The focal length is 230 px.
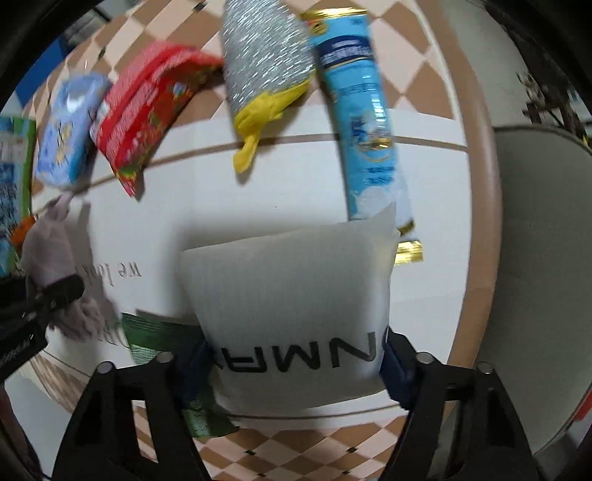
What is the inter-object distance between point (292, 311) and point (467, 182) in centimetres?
15.1

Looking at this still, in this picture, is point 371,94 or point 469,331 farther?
point 469,331

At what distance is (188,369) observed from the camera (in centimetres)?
6.7

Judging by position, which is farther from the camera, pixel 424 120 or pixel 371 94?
pixel 424 120

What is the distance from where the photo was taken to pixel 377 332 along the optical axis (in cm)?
7.7

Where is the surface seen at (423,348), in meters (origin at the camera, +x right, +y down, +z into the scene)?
(0.104, 0.079, 0.150)

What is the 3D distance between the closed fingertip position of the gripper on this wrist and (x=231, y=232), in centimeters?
6.2

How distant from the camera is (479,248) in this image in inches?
5.13

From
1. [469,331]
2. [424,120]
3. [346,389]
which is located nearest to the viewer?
[346,389]

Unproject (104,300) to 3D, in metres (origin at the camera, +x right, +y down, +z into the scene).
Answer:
(-0.173, 0.045, 0.150)

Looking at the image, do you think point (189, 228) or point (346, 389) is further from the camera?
point (189, 228)

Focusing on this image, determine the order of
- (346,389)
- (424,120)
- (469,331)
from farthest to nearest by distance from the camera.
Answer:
1. (469,331)
2. (424,120)
3. (346,389)

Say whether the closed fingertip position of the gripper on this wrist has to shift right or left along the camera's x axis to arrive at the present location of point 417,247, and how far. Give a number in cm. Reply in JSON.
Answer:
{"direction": "right", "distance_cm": 7.5}

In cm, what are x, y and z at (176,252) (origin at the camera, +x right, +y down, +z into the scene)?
(-8.0, 0.1, 13.9)

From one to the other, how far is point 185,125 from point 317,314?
5.51 inches

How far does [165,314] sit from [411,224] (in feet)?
0.592

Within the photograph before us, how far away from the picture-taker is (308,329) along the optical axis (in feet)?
0.253

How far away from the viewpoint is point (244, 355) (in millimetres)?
81

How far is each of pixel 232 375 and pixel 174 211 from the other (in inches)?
4.23

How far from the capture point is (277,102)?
98mm

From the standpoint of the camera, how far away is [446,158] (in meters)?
0.121

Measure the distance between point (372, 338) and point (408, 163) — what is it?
0.357 feet

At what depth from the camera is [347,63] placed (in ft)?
0.300

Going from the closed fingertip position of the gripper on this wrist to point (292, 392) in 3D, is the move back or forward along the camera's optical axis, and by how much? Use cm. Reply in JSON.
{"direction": "back", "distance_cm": 4.6}

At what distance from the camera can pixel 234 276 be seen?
77mm

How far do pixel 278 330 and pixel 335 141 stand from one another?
0.356 feet

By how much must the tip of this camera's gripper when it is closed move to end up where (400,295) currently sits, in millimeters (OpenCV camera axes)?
(71, -6, 12)
